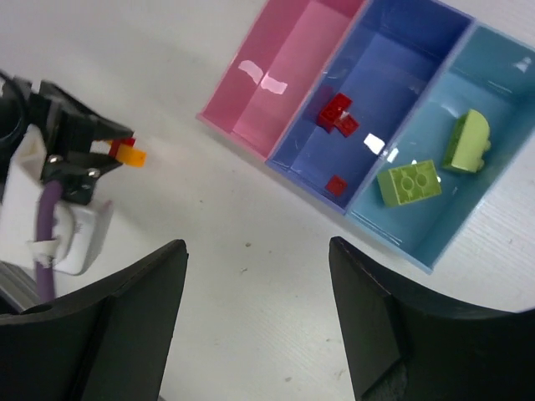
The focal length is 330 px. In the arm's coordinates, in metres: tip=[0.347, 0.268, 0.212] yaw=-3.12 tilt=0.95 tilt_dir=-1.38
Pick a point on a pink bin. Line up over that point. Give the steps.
Pink bin: at (285, 53)
Spot straight below the gripper: (307, 231)
Gap right in the picture ≈ -0.017 m
Gap up in the picture ≈ 0.178 m
Picture right, in the arm's axes = (cos(yaw), sin(yaw)) = (cos(-3.12), sin(-3.12)) = (-1.000, -0.022)
Picture up, in the arm's axes = (-sin(yaw), cos(yaw)) = (0.022, -1.000)
Move = gap right * picture right + gap up * picture up = -0.017 * (-1.000, -0.022) + 0.178 * (0.022, -1.000) = (0.021, -0.178) m
Target = tip + move = (0.347, 0.268) + (0.021, -0.178) = (0.368, 0.090) m
Length of the move = sqrt(0.021^2 + (-0.178)^2) = 0.179 m
Lined up already (within 0.02 m)? 0.179 >= 0.02, so no
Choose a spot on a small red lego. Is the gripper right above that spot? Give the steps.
Small red lego: at (337, 185)
Spot straight below the gripper: (307, 231)
Gap right in the picture ≈ 0.030 m
Gap up in the picture ≈ 0.044 m
Picture right, in the arm's axes = (cos(yaw), sin(yaw)) = (cos(-3.12), sin(-3.12)) = (-1.000, -0.022)
Picture up, in the arm's axes = (-sin(yaw), cos(yaw)) = (0.022, -1.000)
Move = gap right * picture right + gap up * picture up = 0.030 * (-1.000, -0.022) + 0.044 * (0.022, -1.000) = (-0.029, -0.045) m
Target = tip + move = (0.347, 0.268) + (-0.029, -0.045) = (0.318, 0.223) m
Length of the move = sqrt((-0.029)^2 + (-0.045)^2) = 0.054 m
Lined up (within 0.02 m)? 0.054 >= 0.02, so no
